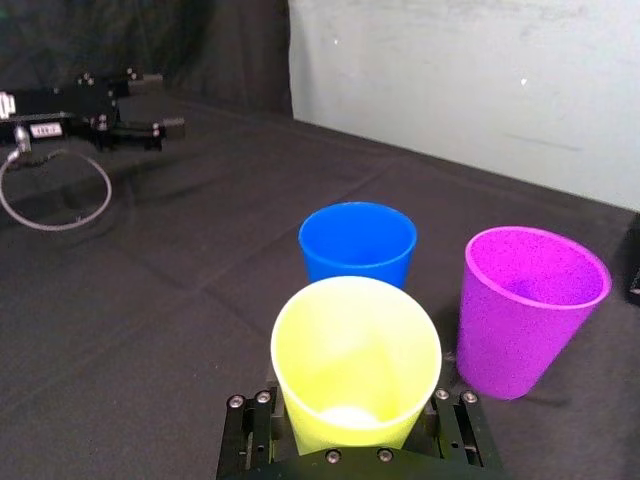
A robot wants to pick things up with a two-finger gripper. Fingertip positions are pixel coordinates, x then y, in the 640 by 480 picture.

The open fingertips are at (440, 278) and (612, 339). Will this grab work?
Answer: Yes

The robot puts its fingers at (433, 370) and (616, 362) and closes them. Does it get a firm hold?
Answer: No

